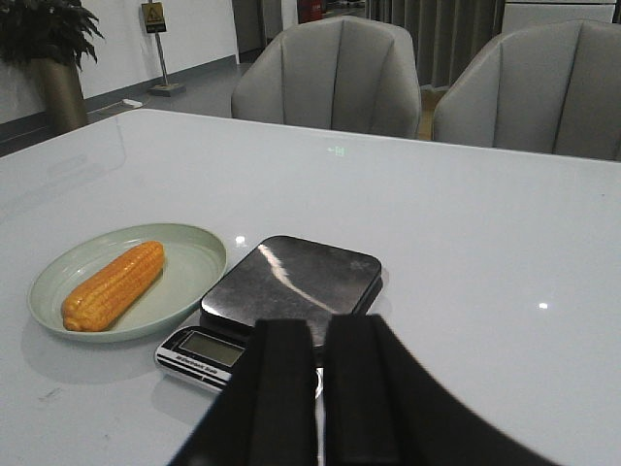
Query: Where along the depth axis is the scale at (292, 277), counting from the camera (metres)? Leave out the unit.
Result: 0.462
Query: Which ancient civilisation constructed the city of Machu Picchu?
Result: The Inca civilisation.
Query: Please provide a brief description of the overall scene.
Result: A white table holds a pale green plate with an elongated orange item on it, beside a digital scale with a dark top. Grey upholstered chairs stand along the far side of the table, and a plant and a yellow sign on a stand are visible in the background. A dark, blurred object extends into the view from the bottom edge.
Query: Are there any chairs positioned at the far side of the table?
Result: Yes, there are.
Query: In this picture, how far from the camera is pixel (599, 367) (metres)? Leave out the unit.
Result: 0.399
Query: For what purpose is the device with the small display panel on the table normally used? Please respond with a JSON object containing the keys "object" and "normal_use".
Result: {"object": "digital scale", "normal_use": "weighing items"}
Query: Depth to pixel (293, 435), please. (Unit: metres) Leave out the unit.
Result: 0.076
